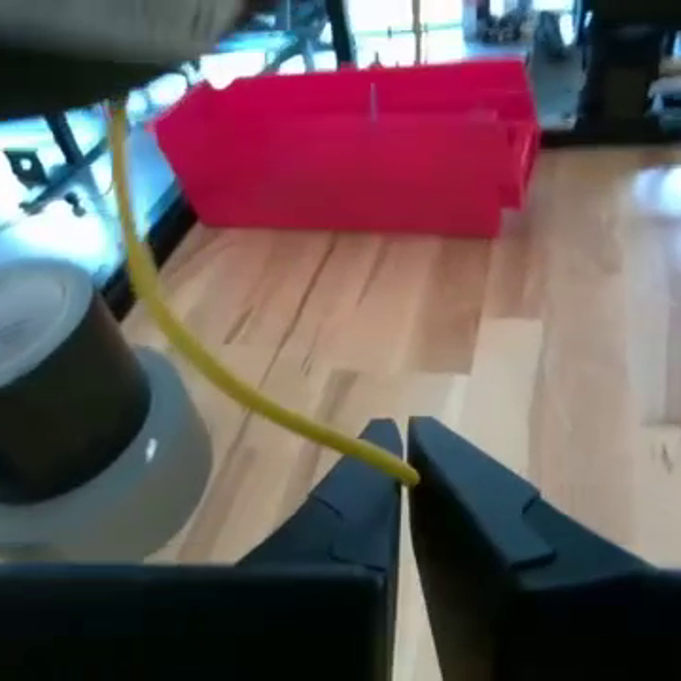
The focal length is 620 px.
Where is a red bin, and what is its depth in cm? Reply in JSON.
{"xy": [373, 150], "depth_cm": 44.3}
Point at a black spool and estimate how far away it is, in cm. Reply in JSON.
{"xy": [16, 379], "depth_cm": 25.8}
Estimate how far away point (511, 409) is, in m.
0.351
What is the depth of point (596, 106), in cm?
52.5
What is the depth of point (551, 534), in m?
0.064
